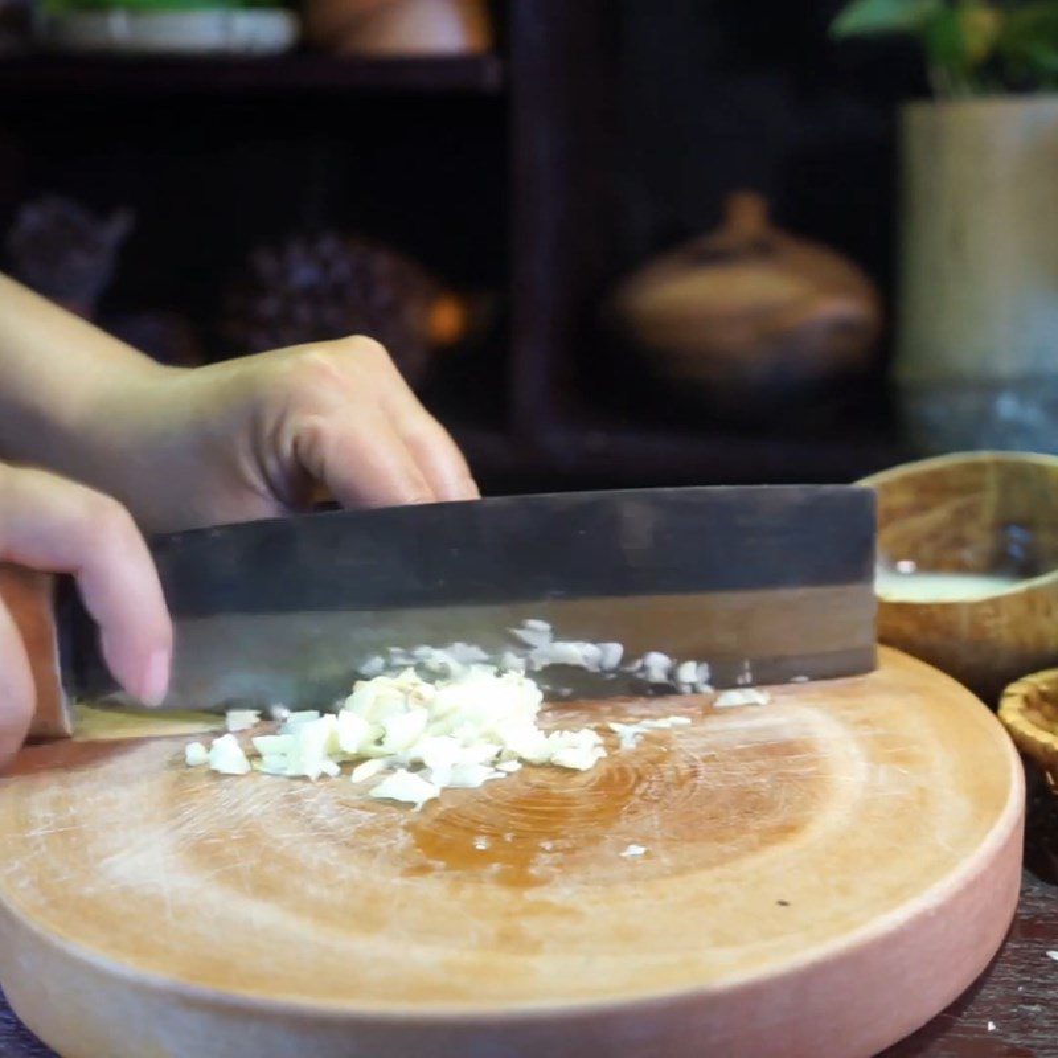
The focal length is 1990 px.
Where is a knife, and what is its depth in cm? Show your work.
Position in the image: (508, 578)
Opposite edges: (58, 618), (872, 565)
Span in pixels = √((872 - 58)² + (618 - 565)²) = 816 px
Actual span ≈ 21.0 cm
Depth = focal length × actual span / span in pixels = 1990 × 21.0 / 816 = 51.2 cm
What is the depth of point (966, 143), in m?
0.723
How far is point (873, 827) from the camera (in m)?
0.456
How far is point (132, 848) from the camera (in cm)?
45.4
